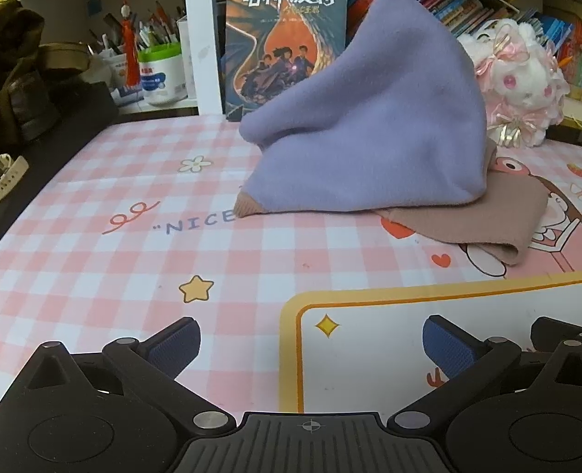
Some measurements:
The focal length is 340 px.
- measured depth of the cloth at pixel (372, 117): 29 centimeters
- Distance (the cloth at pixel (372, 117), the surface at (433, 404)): 28 centimeters
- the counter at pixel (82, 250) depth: 28 centimeters
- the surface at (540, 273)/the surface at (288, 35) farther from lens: The surface at (288, 35)
